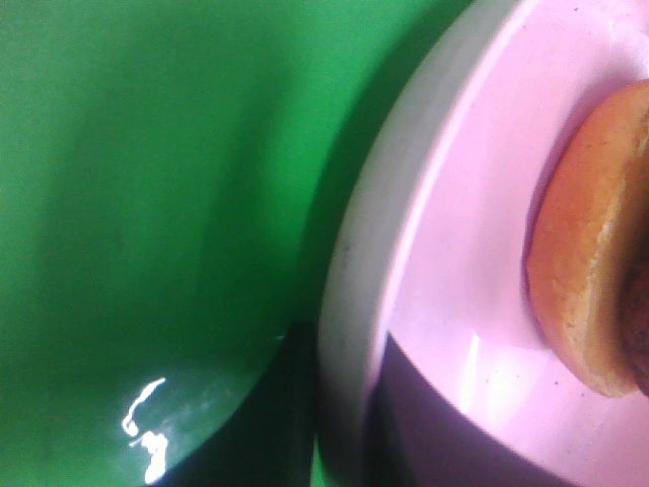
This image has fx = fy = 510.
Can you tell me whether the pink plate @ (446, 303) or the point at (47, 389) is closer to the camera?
the point at (47, 389)
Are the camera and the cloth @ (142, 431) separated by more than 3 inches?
yes
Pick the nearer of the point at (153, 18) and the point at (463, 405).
the point at (153, 18)
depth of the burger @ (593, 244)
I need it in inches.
5.1 inches
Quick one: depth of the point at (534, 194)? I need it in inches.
5.6 inches
